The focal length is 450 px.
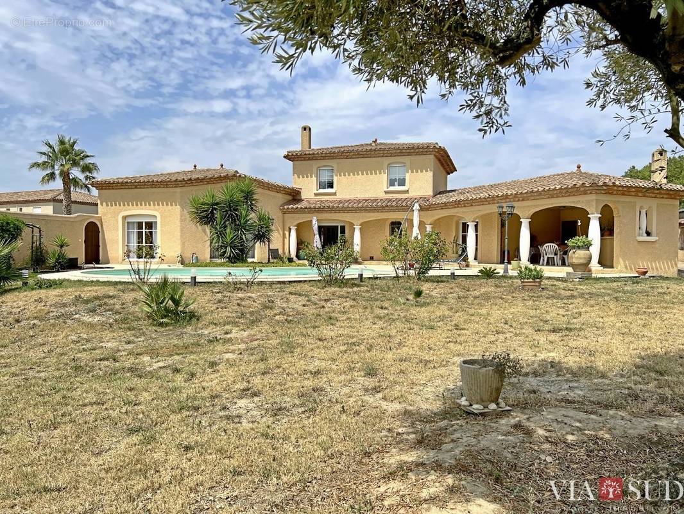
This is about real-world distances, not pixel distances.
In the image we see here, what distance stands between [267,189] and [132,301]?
14.3 meters

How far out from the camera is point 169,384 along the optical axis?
627 centimetres

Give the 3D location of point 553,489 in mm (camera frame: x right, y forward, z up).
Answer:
(1522, 3232, -1674)

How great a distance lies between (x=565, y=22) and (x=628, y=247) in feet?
54.4

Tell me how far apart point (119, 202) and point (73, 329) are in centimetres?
1698

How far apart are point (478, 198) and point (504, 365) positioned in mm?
17963

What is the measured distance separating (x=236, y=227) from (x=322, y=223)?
20.8 feet

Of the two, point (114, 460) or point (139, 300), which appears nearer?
point (114, 460)

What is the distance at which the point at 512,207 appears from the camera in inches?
706

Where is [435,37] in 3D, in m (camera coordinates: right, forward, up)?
(0.92, 4.42, 2.16)

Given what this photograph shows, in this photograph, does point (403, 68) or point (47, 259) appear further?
point (47, 259)

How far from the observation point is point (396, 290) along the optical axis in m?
14.0

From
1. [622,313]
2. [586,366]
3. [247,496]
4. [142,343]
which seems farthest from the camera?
[622,313]

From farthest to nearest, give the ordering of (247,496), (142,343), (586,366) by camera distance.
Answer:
(142,343) → (586,366) → (247,496)

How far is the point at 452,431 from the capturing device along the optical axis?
172 inches

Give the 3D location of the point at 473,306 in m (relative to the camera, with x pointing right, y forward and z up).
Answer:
(3.46, 11.83, -1.31)

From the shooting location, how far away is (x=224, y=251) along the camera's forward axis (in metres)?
22.2

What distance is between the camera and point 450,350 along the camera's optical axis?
307 inches

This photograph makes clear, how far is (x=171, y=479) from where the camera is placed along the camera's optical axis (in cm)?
373

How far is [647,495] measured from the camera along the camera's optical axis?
3.11 metres

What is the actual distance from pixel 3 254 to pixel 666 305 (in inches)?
749

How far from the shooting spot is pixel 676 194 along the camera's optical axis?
19062 mm
